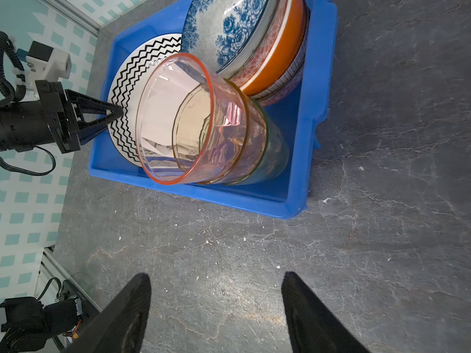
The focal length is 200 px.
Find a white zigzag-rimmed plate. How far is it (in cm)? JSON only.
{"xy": [137, 66], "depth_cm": 34.7}
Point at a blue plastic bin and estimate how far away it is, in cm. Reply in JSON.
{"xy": [258, 200], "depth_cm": 17.3}
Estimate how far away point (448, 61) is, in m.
0.189
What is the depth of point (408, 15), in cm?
21.0
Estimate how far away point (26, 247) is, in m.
0.641
